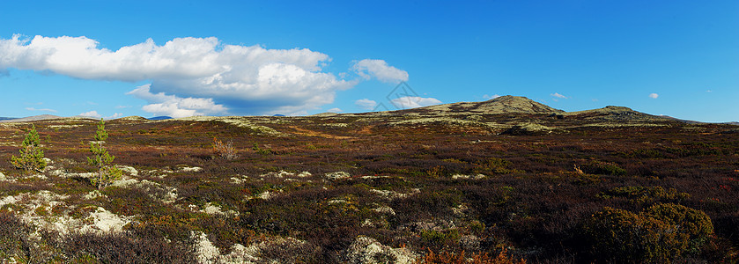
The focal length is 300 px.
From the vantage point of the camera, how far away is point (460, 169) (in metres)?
19.2

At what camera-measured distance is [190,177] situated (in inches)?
636

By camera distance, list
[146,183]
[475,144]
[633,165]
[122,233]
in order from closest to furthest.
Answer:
1. [122,233]
2. [146,183]
3. [633,165]
4. [475,144]

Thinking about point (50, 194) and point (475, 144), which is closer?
point (50, 194)

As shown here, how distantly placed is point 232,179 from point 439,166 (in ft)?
40.8

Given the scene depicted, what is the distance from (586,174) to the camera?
1537 cm

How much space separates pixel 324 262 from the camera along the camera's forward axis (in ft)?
20.4

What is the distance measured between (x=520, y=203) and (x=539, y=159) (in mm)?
15661

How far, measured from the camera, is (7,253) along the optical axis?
18.8ft

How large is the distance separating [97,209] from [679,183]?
2059 cm

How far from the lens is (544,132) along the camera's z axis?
201 ft

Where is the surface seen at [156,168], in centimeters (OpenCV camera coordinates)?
(-1405, 241, 1998)

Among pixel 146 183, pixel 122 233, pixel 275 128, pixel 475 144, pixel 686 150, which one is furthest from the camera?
pixel 275 128

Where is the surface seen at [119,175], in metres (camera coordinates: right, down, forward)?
(-10.66, 1.86, 12.92)

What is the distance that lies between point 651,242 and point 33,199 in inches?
638

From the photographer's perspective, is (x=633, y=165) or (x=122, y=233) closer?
(x=122, y=233)

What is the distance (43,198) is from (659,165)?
2959cm

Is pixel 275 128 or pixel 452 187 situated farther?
pixel 275 128

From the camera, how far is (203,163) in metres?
23.6

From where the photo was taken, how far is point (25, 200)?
9133 mm

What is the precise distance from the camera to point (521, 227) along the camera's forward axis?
26.1ft

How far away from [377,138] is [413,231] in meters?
49.7

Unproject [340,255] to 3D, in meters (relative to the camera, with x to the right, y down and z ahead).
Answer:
(-0.61, 2.59, 6.35)
